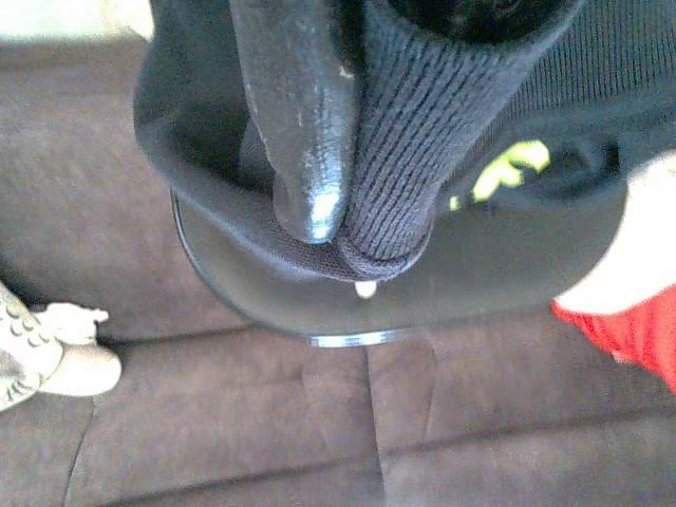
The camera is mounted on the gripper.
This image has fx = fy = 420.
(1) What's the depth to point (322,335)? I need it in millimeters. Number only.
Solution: 359
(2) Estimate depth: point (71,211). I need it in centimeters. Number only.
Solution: 59.6
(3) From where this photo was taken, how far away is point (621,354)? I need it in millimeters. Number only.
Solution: 910
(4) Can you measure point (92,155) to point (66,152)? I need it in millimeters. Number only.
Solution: 32
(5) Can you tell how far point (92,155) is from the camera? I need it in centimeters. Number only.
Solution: 56.2
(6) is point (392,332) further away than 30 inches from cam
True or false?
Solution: False
